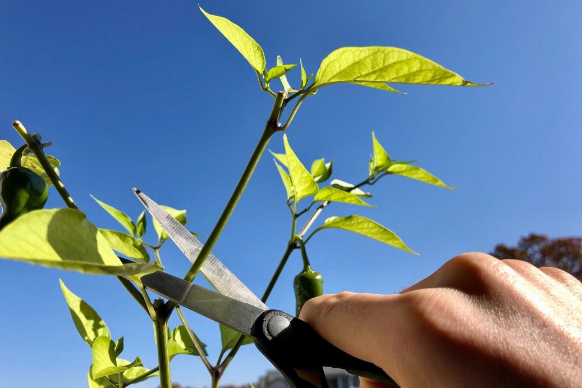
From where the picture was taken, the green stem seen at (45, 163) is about 0.263 m away.
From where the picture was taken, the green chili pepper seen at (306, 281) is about 0.381 m away.
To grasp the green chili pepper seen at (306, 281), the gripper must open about 0.018 m.
